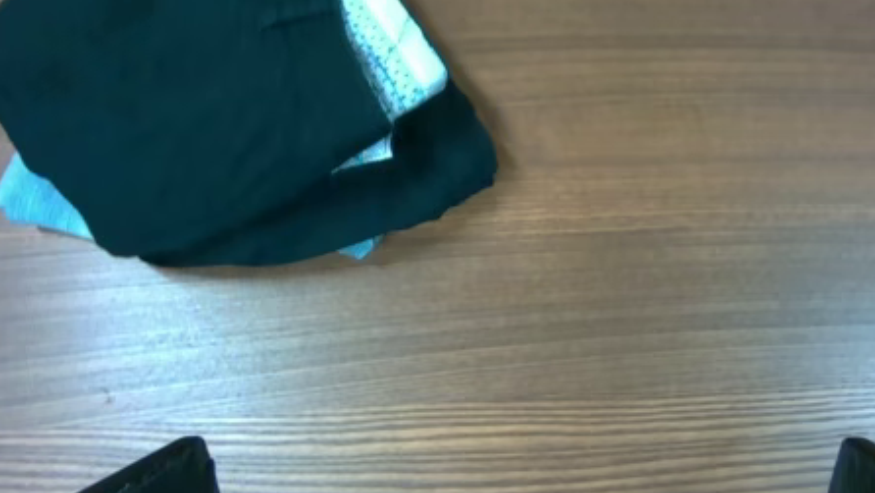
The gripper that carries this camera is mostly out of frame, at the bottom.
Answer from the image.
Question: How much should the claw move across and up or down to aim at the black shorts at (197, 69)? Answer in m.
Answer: Left: 0.19 m / up: 0.00 m

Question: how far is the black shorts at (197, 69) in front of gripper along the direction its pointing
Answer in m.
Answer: 0.30 m

